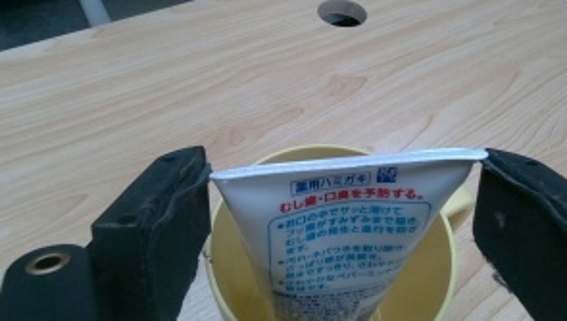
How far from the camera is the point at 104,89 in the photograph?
327 millimetres

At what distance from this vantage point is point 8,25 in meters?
1.409

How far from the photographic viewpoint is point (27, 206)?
261 mm

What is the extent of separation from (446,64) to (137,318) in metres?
0.360

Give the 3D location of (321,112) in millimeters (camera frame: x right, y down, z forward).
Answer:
(30, -37, 323)

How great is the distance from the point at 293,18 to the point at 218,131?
159mm

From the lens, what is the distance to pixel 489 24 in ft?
1.354

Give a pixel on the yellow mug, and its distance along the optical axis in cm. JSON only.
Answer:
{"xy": [414, 302], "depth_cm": 16.0}

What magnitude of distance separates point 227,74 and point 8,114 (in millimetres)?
161

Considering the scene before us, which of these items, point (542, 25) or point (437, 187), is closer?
point (437, 187)

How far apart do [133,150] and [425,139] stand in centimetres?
21.1

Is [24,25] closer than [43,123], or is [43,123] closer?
[43,123]

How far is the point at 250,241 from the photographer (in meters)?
0.089

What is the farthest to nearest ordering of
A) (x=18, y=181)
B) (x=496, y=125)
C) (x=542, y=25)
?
(x=542, y=25), (x=496, y=125), (x=18, y=181)

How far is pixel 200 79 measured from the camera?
0.339 metres

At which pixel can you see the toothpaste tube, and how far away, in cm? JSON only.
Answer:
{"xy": [331, 246], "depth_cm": 9.0}

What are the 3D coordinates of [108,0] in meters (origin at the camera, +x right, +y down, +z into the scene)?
(-0.636, -0.581, 1.529)

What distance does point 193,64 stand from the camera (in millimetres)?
350

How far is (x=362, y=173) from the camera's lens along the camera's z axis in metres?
0.078
